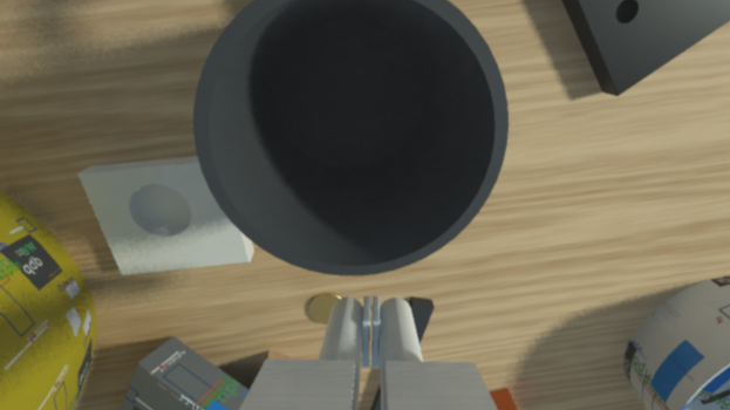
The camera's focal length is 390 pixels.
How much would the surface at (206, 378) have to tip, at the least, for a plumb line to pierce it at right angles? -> around 90°
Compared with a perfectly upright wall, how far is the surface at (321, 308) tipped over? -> around 90°
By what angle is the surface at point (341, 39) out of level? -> around 0°
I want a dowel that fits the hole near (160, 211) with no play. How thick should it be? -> around 28 millimeters
